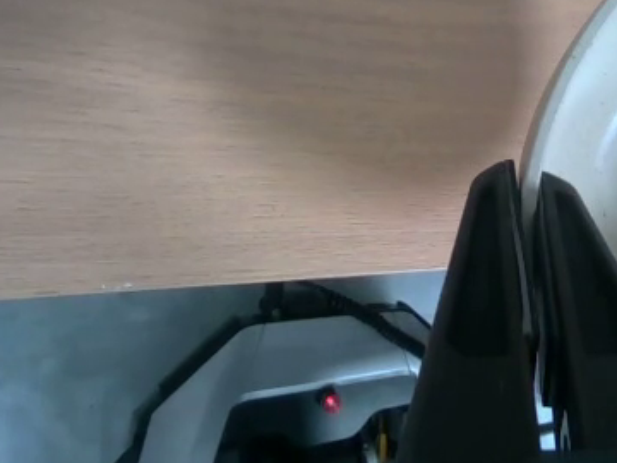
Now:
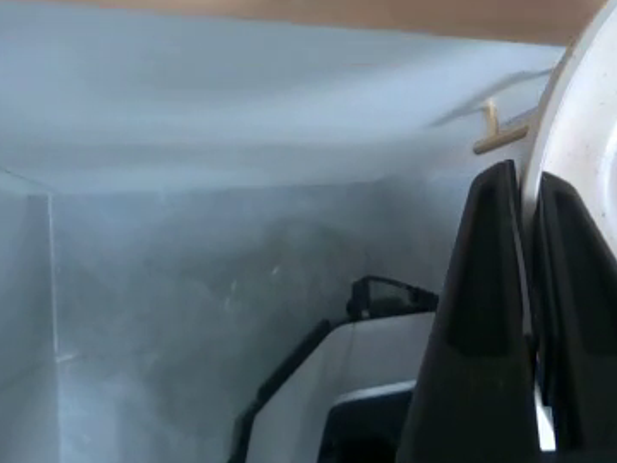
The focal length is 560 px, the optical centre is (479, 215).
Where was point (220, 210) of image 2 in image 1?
hidden
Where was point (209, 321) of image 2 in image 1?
[114, 327]
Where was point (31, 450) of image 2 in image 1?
out of view
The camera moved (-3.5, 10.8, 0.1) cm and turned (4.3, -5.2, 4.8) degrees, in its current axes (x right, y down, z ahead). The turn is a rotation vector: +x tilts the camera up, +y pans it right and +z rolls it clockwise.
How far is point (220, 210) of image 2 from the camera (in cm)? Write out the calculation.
In image 1: hidden, so can't triangulate
Depth ~ 85.0 cm
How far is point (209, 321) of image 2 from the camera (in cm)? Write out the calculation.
In image 1: (114, 327)
Lens distortion: small
Without the rotation = (114, 327) rotated by (-4.3, 5.2, -4.8) degrees = (188, 392)
Disparity in y = 392 - 321 = 71 px
Pixels from centre = 392 - 215 = 177 px
Depth = (focal length * move down - pixels from centre * move ahead) / disparity = (560 * 10.8 - 177 * 0.1) / 71 = (6048 - 17.7) / 71 = 6030.3 / 71 = 84.9 cm
